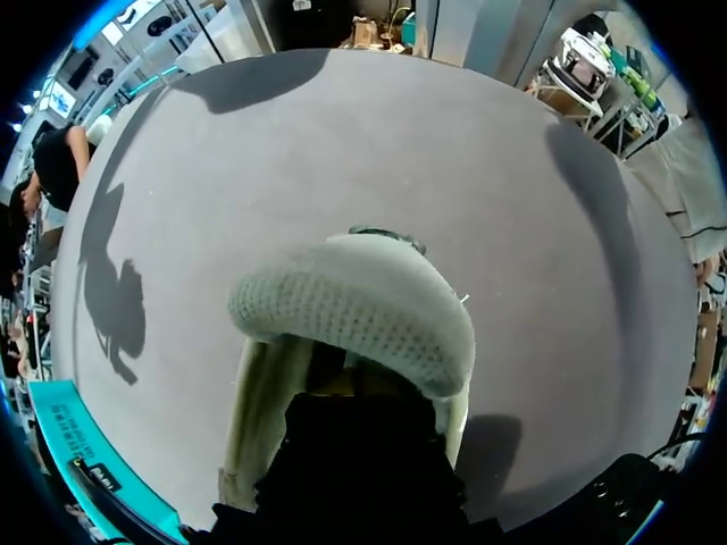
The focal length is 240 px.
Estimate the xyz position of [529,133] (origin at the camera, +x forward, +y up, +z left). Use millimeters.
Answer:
(162, 145, -168)

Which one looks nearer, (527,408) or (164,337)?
(527,408)

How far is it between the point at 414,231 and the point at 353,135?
9.4 cm

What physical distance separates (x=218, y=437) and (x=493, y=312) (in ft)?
0.754

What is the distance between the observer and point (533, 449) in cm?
11.9

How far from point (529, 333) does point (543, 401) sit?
2.36 inches

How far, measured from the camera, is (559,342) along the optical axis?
0.132m

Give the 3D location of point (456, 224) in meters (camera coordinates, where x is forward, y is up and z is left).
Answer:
(0.152, 0.037, -0.064)

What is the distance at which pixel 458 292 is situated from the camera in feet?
0.474

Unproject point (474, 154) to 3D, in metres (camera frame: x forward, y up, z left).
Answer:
(0.160, 0.100, -0.091)

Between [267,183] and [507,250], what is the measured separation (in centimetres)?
18.5

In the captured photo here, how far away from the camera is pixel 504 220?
15.0cm

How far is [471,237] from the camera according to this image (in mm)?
150

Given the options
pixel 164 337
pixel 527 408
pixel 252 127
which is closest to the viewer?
pixel 527 408

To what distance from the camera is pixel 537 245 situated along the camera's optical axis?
14.5 centimetres

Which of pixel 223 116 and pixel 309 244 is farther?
pixel 223 116

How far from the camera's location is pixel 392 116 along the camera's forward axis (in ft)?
0.560

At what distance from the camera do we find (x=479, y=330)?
0.140 meters

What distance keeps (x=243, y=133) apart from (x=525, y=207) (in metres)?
0.257

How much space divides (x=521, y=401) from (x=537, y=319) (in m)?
0.061

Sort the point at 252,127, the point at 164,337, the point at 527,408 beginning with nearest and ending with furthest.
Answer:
1. the point at 527,408
2. the point at 164,337
3. the point at 252,127

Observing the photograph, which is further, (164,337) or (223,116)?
(223,116)

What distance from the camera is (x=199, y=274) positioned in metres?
0.159
